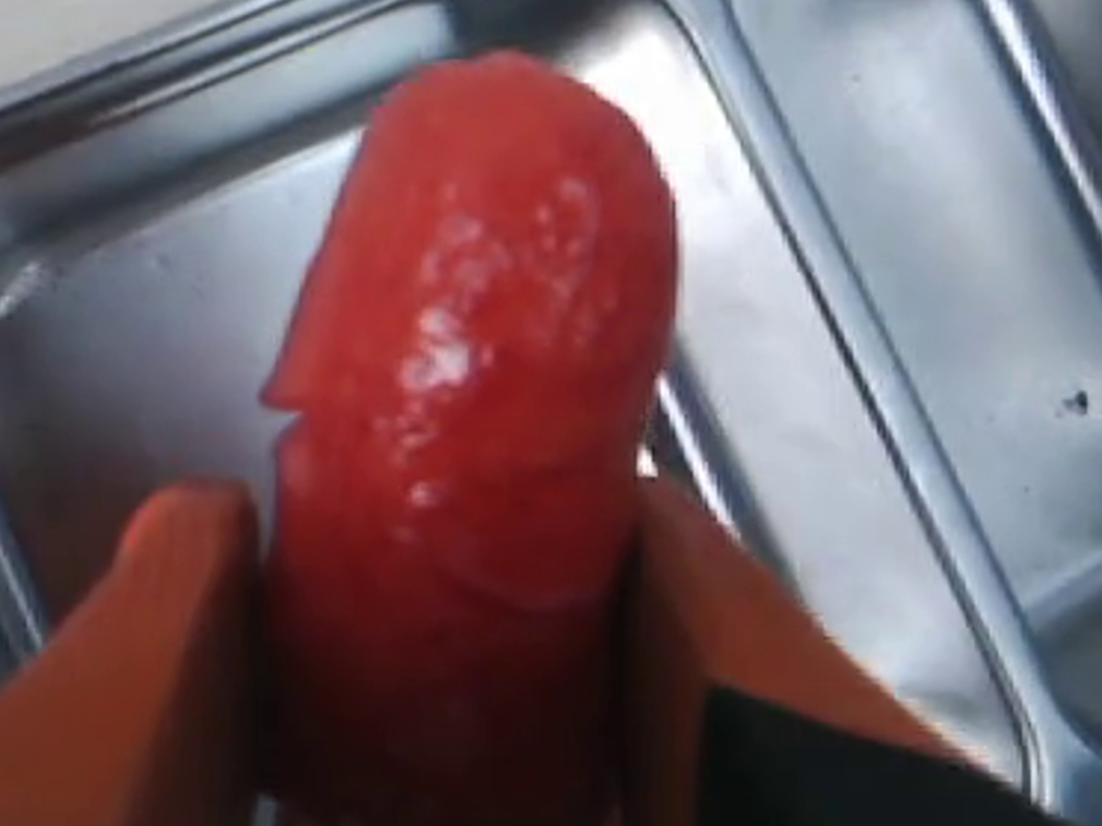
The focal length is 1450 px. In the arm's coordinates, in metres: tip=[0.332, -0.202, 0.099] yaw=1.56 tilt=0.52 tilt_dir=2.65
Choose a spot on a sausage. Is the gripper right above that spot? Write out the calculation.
Sausage: pixel (478, 273)
Where the gripper would land: (249, 479)
Error right in the picture ≈ -0.005 m (measured in the arm's xy plane; from this camera angle, the point appears right of the landing spot)
Error up in the picture ≈ 0.025 m
Picture right, in the arm's axes = (cos(yaw), sin(yaw)) = (cos(1.56), sin(1.56)) = (0.011, 1.000)
Picture up, in the arm's axes = (-sin(yaw), cos(yaw)) = (-1.000, 0.011)
Move = error right × picture right + error up × picture up = -0.005 × (0.011, 1.000) + 0.025 × (-1.000, 0.011) = (-0.025, -0.005) m
Goal = tip + move = (0.332, -0.202) + (-0.025, -0.005) = (0.307, -0.207) m
Distance to move = √((-0.025)² + (-0.005)²) = 0.025 m
Lined up (within 0.02 m)? 0.025 ≥ 0.02, so no
